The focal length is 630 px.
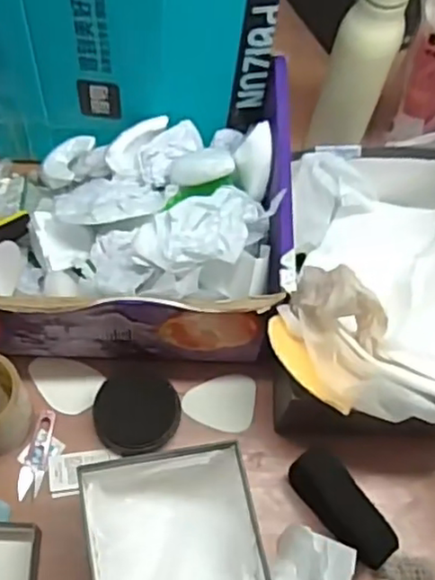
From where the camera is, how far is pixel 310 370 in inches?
23.13

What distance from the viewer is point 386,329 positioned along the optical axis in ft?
2.072

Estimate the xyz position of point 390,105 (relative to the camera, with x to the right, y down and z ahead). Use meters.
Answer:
(0.198, -0.204, 0.851)

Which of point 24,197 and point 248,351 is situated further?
point 24,197

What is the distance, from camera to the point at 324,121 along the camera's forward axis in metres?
0.861

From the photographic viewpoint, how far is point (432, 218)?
30.56 inches

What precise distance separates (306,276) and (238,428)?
0.175 meters

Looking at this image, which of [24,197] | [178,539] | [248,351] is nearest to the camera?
[178,539]

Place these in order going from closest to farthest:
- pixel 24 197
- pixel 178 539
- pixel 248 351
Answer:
pixel 178 539, pixel 248 351, pixel 24 197

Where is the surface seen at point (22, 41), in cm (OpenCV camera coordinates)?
(-20.9, -25.1, 71.8)

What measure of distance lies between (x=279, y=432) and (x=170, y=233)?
0.241 metres

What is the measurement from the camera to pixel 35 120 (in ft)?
2.613

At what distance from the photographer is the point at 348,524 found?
23.42 inches

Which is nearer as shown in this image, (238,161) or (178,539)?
(178,539)

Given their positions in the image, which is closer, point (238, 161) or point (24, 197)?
point (238, 161)

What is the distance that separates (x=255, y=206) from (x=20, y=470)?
363 mm

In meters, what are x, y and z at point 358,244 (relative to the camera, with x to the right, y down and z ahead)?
(0.152, -0.042, 0.755)

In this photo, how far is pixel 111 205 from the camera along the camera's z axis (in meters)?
0.696

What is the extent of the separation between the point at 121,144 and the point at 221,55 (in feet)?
0.449

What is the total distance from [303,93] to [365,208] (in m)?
0.343

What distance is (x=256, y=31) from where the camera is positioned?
28.00 inches

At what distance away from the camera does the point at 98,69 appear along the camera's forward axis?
73.5 centimetres

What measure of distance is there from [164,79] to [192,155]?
8.3cm
